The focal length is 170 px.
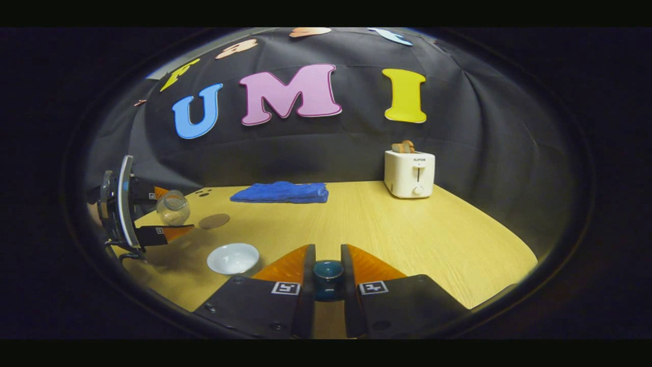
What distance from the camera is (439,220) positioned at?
0.332 meters

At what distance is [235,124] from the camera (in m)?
0.552

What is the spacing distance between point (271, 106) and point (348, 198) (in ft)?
1.610

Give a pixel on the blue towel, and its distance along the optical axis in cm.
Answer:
(279, 192), 55.9 cm

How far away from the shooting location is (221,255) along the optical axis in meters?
0.213

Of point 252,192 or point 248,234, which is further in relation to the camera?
point 252,192

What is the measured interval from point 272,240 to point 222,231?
15.4 centimetres

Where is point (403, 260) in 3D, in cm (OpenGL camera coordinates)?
(12.9, -14.1, -22.9)

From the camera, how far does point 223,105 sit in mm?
510

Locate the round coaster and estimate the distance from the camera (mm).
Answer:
(214,221), 387 mm

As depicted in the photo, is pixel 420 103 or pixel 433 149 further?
pixel 433 149

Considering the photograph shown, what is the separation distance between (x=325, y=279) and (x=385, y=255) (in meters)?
0.203

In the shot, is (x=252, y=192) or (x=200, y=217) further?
(x=252, y=192)

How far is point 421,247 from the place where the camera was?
0.252m

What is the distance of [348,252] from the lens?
0.407 ft

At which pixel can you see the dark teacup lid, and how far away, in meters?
[327,272], 0.097 meters

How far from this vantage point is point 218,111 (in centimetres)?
51.5

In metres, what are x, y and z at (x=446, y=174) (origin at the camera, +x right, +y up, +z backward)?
(0.592, 0.077, -0.648)

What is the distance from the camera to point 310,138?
0.608 meters

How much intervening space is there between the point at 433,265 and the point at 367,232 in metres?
0.164
